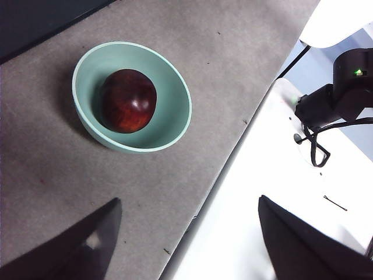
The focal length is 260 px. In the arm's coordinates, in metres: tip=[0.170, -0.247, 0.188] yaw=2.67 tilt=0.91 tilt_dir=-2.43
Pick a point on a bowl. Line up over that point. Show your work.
Bowl: pixel (169, 96)
Where the gripper would land: (116, 241)
Gap right in the image ≈ 0.035 m
Gap up in the image ≈ 0.158 m
Image right, in the arm's axes = (cos(yaw), sin(yaw)) = (cos(2.67), sin(2.67)) = (-0.891, 0.454)
Image up, in the arm's axes = (-sin(yaw), cos(yaw)) = (-0.454, -0.891)
Move = gap right × image right + gap up × image up = 0.035 × (-0.891, 0.454) + 0.158 × (-0.454, -0.891) = (-0.103, -0.125) m
Goal = tip + move = (0.170, -0.247) + (-0.103, -0.125) = (0.067, -0.372) m
Distance to move = √((-0.103)² + (-0.125)²) = 0.162 m
Lined up before the move (within 0.02 m)? 0.162 ≥ 0.02, so no
